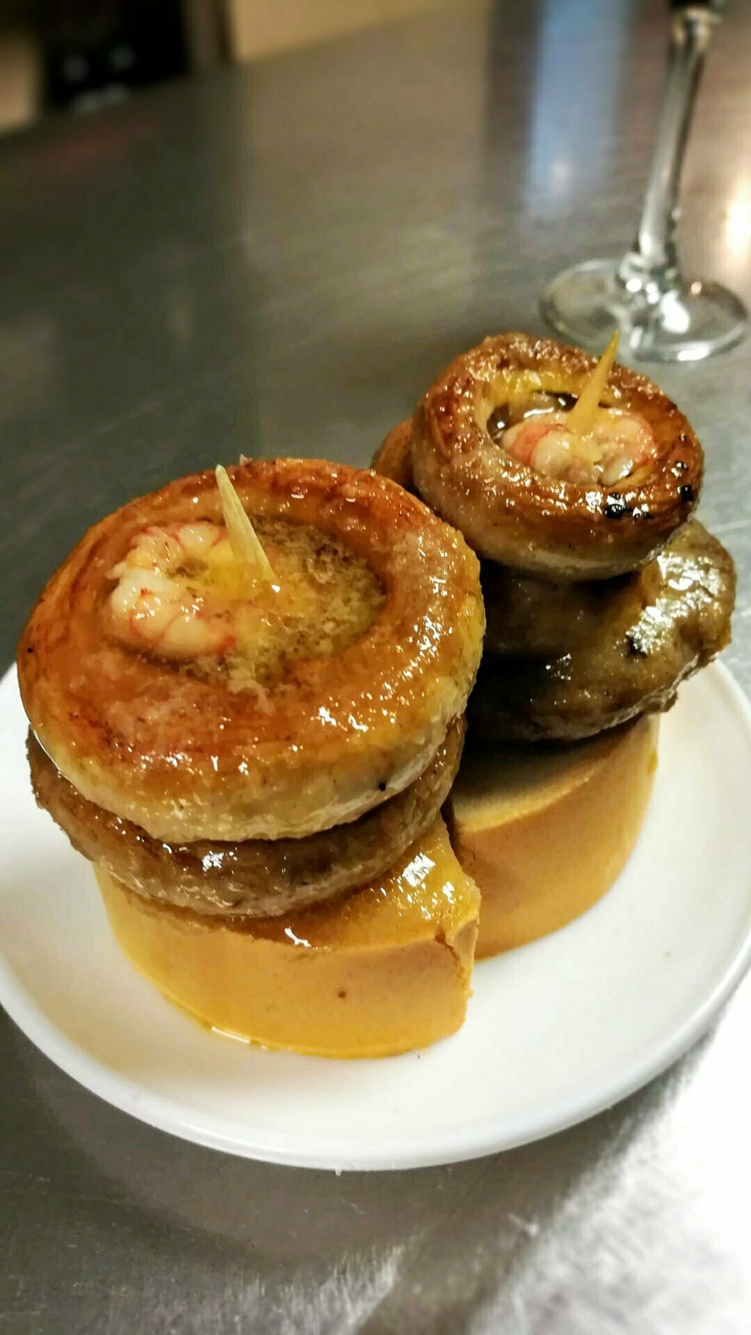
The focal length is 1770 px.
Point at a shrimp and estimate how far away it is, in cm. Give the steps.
Position in the image: (581, 450)
Opposite edges: (500, 442), (655, 448)
Size in the image = √((655 − 500)² + (448 − 442)²) = 155 px
Real size ≈ 2.4 cm
Depth = focal length × real size ÷ size in the image = 1770 × 2.4 ÷ 155 = 27.4 cm
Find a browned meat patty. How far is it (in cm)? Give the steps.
Position in the image: (249, 859)
Opposite edges: (81, 851), (429, 827)
Size in the image = √((429 − 81)² + (851 − 827)²) = 349 px
Real size ≈ 4.9 cm
Depth = focal length × real size ÷ size in the image = 1770 × 4.9 ÷ 349 = 24.9 cm
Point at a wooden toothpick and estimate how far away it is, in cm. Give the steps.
Position in the image: (242, 532)
Opposite edges: (217, 466), (266, 583)
Size in the image = √((266 − 217)² + (583 − 466)²) = 127 px
Real size ≈ 1.8 cm
Depth = focal length × real size ÷ size in the image = 1770 × 1.8 ÷ 127 = 25.1 cm
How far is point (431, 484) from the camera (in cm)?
26.8
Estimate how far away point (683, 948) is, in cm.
27.4
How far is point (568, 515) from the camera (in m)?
0.259
